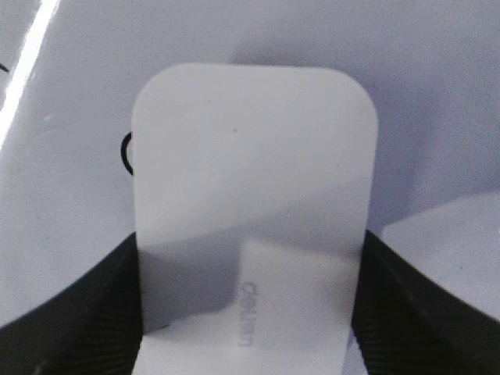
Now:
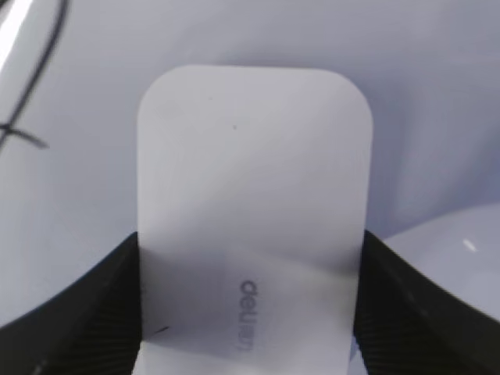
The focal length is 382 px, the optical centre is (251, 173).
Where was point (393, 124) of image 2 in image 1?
[380, 39]
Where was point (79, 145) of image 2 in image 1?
[82, 70]
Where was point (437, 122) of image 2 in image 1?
[426, 35]
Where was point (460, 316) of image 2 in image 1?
on the gripper
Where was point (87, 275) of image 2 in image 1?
on the gripper
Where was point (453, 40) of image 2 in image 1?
out of view
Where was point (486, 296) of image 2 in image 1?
[483, 221]
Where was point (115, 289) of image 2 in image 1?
on the gripper
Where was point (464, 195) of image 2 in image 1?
[456, 113]
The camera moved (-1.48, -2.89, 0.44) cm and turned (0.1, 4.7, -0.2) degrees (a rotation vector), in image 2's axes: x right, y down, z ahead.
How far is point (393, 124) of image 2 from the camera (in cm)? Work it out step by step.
In image 1: (380, 39)
Lens distortion: small
Corrected for the turn = (380, 39) rotated by (-0.1, -4.7, 0.2) degrees = (346, 43)
Parallax in y = 43 - 124 = -81 px
Pixels from centre = 43 - 173 = -130 px
Depth = (focal length * move down - pixels from centre * move ahead) / parallax = (382 * (-2.89) - (-130) * 0.44) / (-81) = (-1103.98 - (-57.2)) / (-81) = -1046.78 / (-81) = 12.9 cm
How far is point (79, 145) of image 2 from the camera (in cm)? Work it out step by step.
In image 1: (82, 70)
Lens distortion: small
Corrected for the turn = (82, 70) rotated by (-0.1, -4.7, 0.2) degrees = (44, 66)
Parallax in y = 66 - 145 = -79 px
Pixels from centre = 66 - 173 = -107 px
Depth = (focal length * move down - pixels from centre * move ahead) / parallax = (382 * (-2.89) - (-107) * 0.44) / (-79) = (-1103.98 - (-47.08)) / (-79) = -1056.9 / (-79) = 13.4 cm
